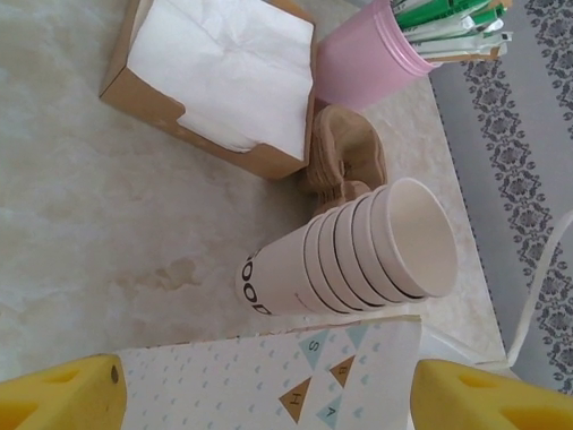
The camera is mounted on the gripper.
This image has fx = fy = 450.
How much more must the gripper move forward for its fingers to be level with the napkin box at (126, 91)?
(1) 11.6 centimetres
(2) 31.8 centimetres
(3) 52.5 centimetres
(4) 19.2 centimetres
(2)

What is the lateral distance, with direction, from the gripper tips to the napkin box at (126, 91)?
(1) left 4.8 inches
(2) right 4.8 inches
(1)

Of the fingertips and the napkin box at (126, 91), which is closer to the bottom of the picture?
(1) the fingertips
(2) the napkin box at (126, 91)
(1)

